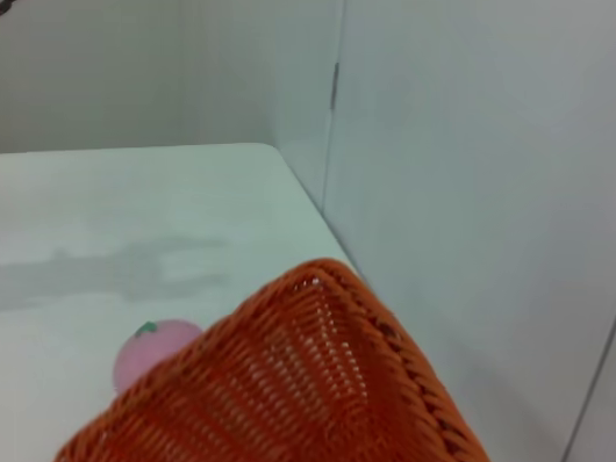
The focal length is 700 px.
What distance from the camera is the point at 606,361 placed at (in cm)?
35.4

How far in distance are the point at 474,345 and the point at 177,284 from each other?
10.93 inches

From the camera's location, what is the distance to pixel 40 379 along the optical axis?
52.0 cm

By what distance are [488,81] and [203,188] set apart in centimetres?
42.2

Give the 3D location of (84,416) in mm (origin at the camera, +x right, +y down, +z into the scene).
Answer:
(-154, 128, 497)

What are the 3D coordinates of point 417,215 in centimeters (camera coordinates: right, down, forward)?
(8.4, -1.2, 53.6)

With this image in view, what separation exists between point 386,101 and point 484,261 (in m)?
0.179

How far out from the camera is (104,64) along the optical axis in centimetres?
120.2

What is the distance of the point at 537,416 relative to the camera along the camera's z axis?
0.414 meters

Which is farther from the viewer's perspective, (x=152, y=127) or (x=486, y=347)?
(x=152, y=127)

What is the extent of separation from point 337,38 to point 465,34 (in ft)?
0.723

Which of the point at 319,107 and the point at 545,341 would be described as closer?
the point at 545,341

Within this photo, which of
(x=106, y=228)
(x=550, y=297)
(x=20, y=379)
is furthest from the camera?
(x=106, y=228)

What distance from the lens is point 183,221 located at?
0.722 metres

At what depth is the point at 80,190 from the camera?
759mm

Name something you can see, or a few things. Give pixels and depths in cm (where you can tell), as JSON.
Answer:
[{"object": "orange basket", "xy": [301, 408]}, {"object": "peach", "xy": [144, 352], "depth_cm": 47.9}]

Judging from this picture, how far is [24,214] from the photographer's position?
0.708 metres

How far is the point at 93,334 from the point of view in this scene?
566mm
